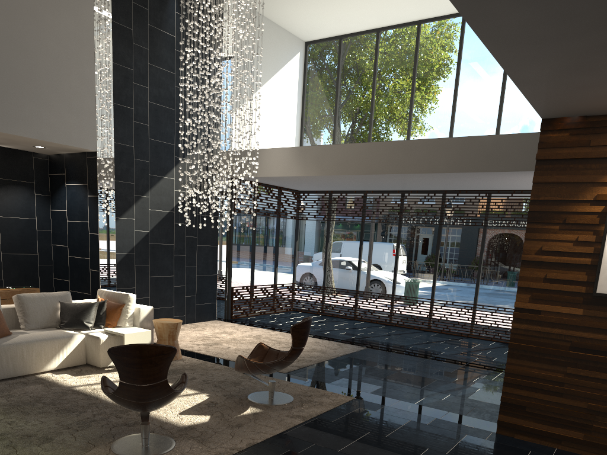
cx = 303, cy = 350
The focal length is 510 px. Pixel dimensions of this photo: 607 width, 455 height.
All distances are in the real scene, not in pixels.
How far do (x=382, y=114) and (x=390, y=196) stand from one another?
166cm

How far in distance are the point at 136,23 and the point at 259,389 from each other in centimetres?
613

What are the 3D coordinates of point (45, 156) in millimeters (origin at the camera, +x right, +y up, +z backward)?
(-4163, 3130, -8261)

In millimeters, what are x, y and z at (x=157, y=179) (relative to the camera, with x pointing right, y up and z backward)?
(-2444, 2864, -8586)

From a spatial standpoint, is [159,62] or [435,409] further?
[159,62]

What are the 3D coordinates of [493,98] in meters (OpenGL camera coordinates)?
(3.45, 4.58, -9.28)

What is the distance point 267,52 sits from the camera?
33.7 ft

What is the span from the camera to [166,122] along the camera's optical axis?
854 cm

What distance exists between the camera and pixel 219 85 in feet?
26.9

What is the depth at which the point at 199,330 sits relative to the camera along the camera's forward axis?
907 centimetres

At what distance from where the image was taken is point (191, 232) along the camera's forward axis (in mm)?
9388

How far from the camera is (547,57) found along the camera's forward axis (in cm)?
295

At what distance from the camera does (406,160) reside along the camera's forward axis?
7.98 m

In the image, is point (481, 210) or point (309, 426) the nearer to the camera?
point (309, 426)

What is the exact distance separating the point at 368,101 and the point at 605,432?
342 inches

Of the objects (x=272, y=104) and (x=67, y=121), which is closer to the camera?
(x=67, y=121)

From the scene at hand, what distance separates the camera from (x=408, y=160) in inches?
314

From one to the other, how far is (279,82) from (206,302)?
4943 mm

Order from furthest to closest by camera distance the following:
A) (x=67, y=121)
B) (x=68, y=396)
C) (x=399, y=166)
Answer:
(x=399, y=166) → (x=67, y=121) → (x=68, y=396)

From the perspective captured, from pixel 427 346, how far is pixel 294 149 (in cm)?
422

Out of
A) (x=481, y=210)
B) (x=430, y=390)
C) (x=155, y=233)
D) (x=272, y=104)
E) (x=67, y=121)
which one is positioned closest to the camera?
(x=430, y=390)

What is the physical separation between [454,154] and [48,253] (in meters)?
6.71

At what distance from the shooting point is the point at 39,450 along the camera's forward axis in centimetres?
389
